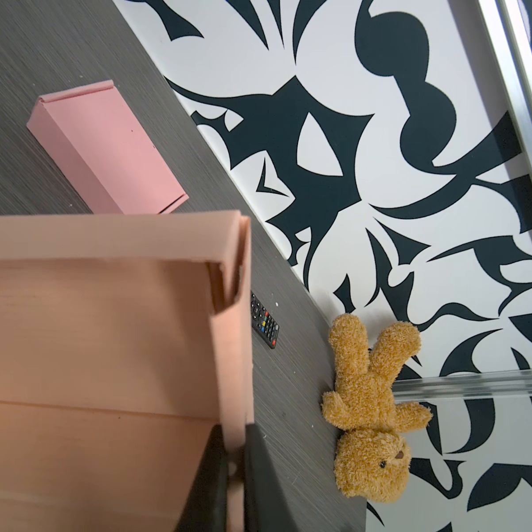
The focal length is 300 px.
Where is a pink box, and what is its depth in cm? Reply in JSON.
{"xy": [84, 126], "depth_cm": 31.9}
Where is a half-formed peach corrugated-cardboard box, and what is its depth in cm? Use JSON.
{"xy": [64, 331], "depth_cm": 12.9}
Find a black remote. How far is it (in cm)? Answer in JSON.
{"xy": [265, 326], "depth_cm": 49.4}
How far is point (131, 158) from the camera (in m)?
0.352
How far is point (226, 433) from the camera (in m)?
0.081
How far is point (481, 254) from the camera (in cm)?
52.9
